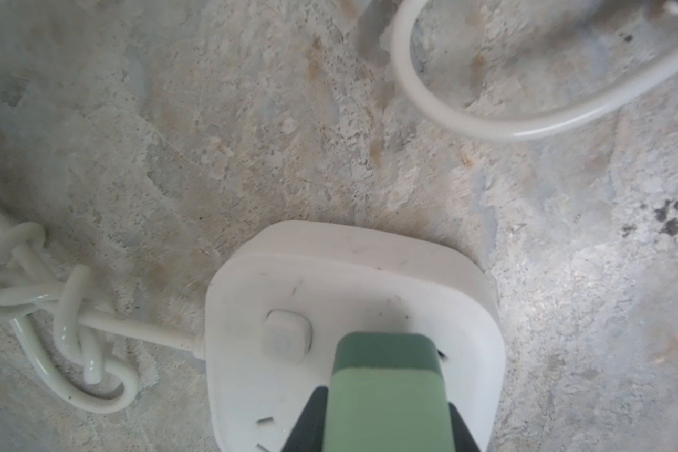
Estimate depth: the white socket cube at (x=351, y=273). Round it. The camera sees the white socket cube at (x=351, y=273) at a depth of 10 centimetres.
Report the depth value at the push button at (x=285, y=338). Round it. Relative to the camera, the push button at (x=285, y=338) sits at a depth of 11 centimetres.
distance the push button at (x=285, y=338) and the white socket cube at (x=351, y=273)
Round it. The distance of the push button at (x=285, y=338) from the white socket cube at (x=351, y=273) is about 3 centimetres.
